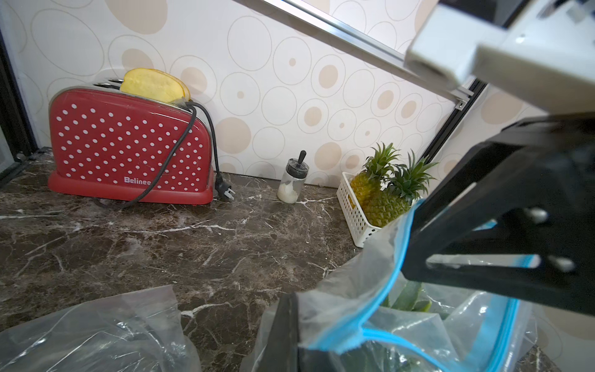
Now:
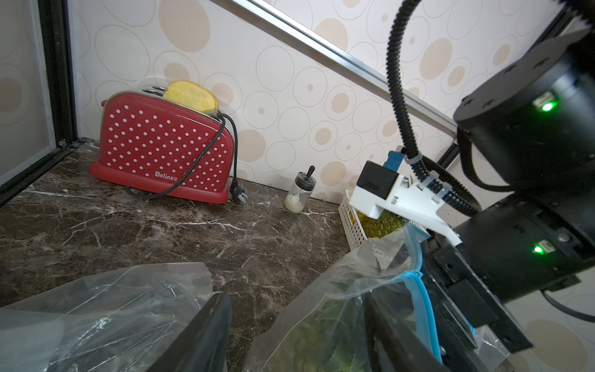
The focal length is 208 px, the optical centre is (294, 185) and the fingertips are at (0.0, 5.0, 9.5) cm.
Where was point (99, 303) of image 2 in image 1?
[31, 359]
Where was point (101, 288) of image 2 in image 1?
[34, 339]
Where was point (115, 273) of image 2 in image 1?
[52, 317]
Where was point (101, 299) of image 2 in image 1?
[33, 354]
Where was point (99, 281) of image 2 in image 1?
[31, 331]
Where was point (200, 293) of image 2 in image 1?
[166, 326]
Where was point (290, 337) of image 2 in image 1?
out of view
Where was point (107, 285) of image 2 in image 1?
[42, 333]
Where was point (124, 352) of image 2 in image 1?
out of view
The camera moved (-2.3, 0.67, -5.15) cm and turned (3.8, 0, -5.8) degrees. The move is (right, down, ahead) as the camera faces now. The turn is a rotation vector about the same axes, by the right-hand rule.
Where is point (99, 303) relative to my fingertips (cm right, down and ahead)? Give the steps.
In image 1: (31, 359)
Lens distortion: small
Corrected for the turn = (31, 359) rotated by (-3.8, 0, 5.8) degrees = (-2, 354)
Parallax in x = -2 - 99 = -101 px
Pixels from centre = -2 - 294 = -296 px
Depth = (focal length · move right - pixels from centre · move ahead) / parallax = (208 · (-2.3) - (-296) · (-5.15)) / (-101) = (-478.4 - 1524.4) / (-101) = -2002.8 / (-101) = 19.8 cm
Right of the camera ≈ -18.7 cm
Down from the camera ≈ 10.5 cm
Offset = (right, down, depth) - fingertips = (-18.7, 10.5, 19.8) - (0.0, 5.0, 9.5) = (-18.7, 5.5, 10.3) cm
Would the fingertips close on that exact spot? no
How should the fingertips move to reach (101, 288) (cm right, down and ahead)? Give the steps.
In image 1: (34, 339)
Lens distortion: small
Corrected for the turn = (34, 339) rotated by (-3.8, 0, 5.8) degrees = (6, 332)
Parallax in x = 6 - 101 = -95 px
Pixels from centre = 6 - 294 = -288 px
Depth = (focal length · move right - pixels from centre · move ahead) / parallax = (208 · (-2.3) - (-288) · (-5.15)) / (-95) = (-478.4 - 1483.2) / (-95) = -1961.6 / (-95) = 20.6 cm
Right of the camera ≈ -19.2 cm
Down from the camera ≈ 9.6 cm
Offset = (right, down, depth) - fingertips = (-19.2, 9.6, 20.6) - (0.0, 5.0, 9.5) = (-19.2, 4.6, 11.1) cm
Would the fingertips close on that exact spot? no
